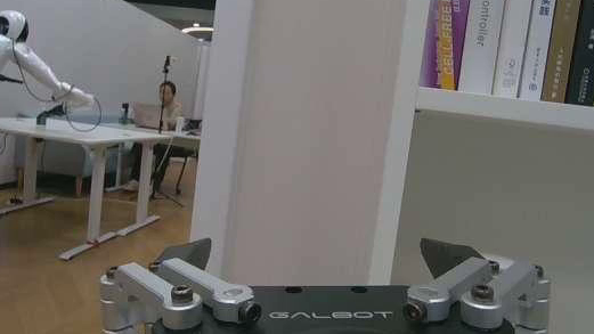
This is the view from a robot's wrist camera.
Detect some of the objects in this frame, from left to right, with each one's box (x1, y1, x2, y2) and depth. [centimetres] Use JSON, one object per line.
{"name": "laptop", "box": [132, 103, 161, 130], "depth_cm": 432.5}
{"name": "black tripod", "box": [150, 56, 185, 207], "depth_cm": 457.2}
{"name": "black chair", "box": [153, 146, 195, 195], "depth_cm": 430.5}

